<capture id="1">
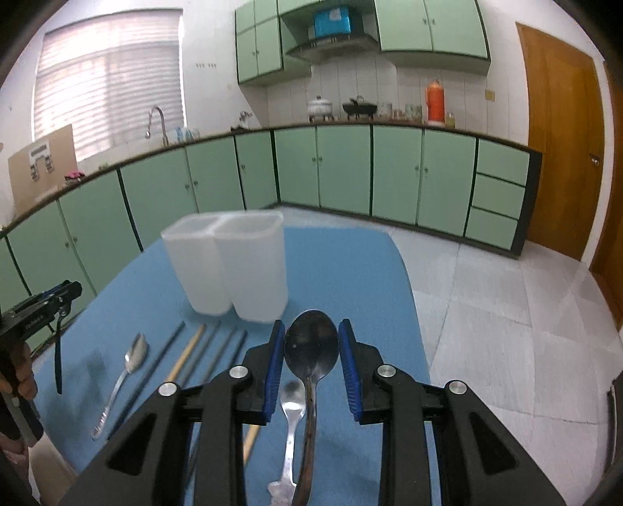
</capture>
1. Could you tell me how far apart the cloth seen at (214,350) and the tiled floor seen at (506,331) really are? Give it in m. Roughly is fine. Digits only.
1.16
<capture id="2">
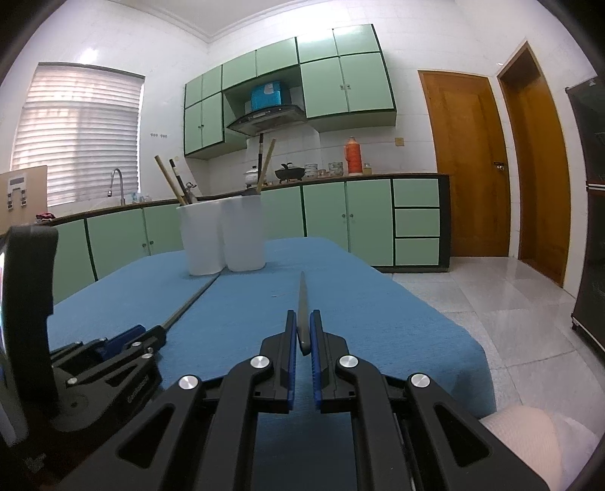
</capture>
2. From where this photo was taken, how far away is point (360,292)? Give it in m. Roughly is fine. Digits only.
0.25
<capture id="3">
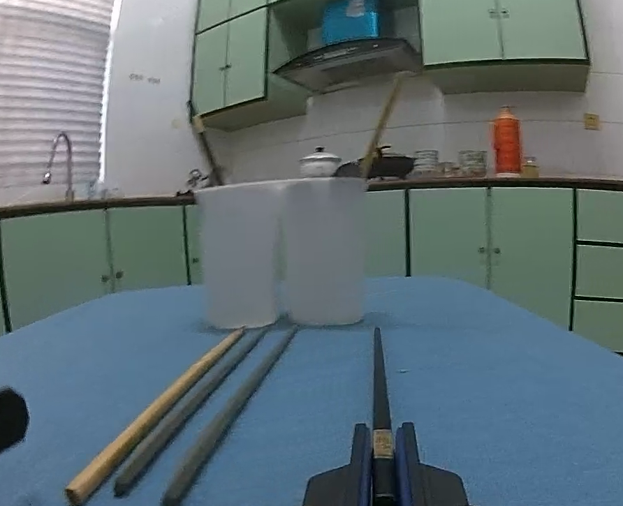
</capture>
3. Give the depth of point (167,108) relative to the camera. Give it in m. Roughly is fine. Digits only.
2.56
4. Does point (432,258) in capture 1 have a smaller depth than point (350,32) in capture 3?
yep
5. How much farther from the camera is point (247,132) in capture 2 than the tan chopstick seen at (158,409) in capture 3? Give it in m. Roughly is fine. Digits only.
2.12
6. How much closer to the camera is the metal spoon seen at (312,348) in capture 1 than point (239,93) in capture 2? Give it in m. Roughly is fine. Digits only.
2.00
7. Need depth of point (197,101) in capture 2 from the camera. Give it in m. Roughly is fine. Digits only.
2.11
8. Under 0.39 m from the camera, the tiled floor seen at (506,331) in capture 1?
nope
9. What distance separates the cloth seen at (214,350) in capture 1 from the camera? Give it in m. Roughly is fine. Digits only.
0.26
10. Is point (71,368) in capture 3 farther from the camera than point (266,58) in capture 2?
nope
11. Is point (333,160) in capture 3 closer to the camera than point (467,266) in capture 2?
nope
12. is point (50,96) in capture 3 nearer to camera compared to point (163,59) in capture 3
yep
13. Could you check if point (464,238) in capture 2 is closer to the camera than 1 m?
nope
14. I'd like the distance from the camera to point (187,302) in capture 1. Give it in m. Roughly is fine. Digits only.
0.33
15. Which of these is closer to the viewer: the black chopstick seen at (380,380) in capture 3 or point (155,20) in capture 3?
black chopstick seen at (380,380) in capture 3
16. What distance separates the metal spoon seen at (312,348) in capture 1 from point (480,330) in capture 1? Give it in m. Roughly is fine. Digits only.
1.06
